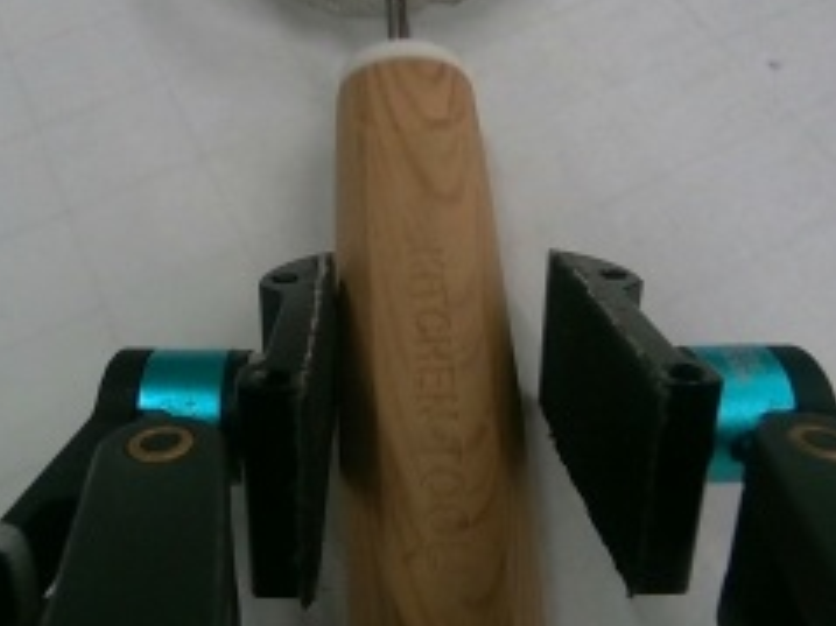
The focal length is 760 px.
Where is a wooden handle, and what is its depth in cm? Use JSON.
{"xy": [442, 564], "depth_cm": 7.5}
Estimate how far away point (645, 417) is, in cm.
6.8
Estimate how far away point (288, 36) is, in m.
0.14
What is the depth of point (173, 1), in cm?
14.8
